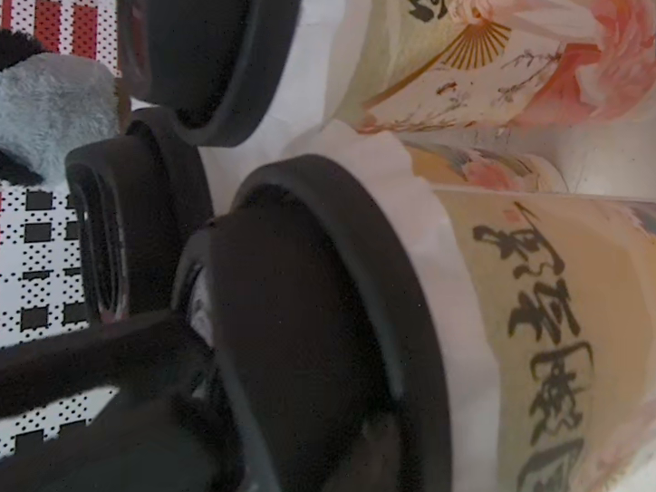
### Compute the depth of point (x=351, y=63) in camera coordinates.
15 cm

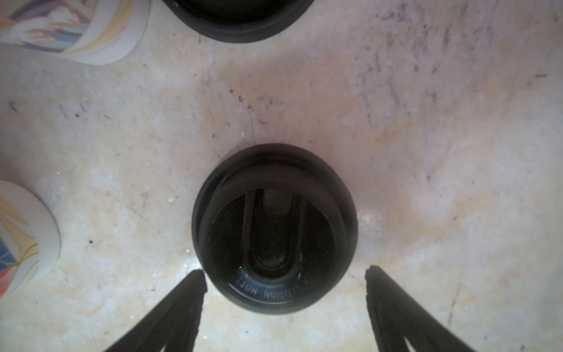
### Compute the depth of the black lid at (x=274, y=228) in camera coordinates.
11 cm

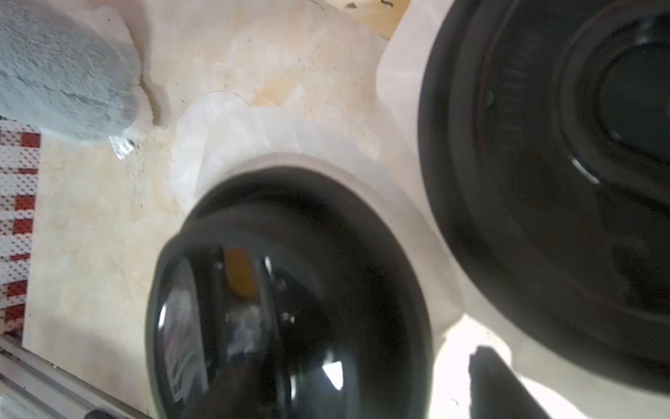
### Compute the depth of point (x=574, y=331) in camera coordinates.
7 cm

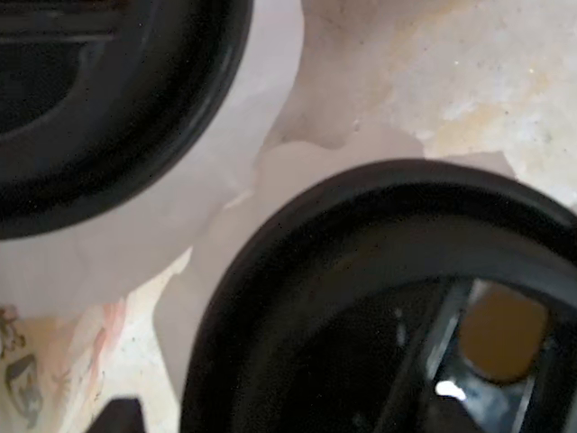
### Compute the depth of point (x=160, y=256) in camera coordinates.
12 cm

